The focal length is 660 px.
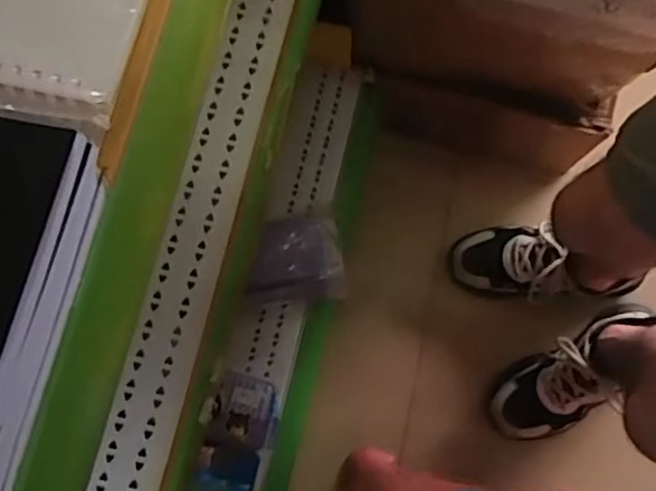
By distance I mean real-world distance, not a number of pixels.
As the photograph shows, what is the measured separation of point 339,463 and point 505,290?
35.5 centimetres

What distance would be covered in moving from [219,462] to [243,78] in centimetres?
45.1

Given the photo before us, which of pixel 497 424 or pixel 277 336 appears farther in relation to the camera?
pixel 497 424

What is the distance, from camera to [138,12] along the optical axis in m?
0.27

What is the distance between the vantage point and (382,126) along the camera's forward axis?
996 mm

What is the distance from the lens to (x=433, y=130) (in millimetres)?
1005

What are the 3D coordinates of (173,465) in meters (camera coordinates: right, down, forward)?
(-0.124, 0.178, 0.530)

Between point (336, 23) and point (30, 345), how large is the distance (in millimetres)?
655

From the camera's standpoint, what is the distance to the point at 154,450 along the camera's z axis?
528mm

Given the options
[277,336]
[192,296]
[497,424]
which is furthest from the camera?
[497,424]

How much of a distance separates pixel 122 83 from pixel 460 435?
0.80 metres

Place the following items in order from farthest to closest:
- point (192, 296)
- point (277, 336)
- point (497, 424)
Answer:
point (497, 424) > point (277, 336) > point (192, 296)

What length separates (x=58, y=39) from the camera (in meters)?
0.27

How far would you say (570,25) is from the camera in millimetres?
663

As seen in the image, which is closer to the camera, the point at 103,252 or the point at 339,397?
the point at 103,252

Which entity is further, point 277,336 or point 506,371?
point 506,371

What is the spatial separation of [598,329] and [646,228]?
0.46m

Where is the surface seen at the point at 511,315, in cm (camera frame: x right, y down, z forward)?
(28.2, 10.7, 100.8)

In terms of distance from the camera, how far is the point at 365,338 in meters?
1.01

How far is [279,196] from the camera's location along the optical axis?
0.88 metres

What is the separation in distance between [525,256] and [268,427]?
17.24 inches

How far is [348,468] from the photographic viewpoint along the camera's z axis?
3.073 ft

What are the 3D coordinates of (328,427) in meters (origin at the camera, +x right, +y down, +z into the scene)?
(0.000, 0.268, 0.962)
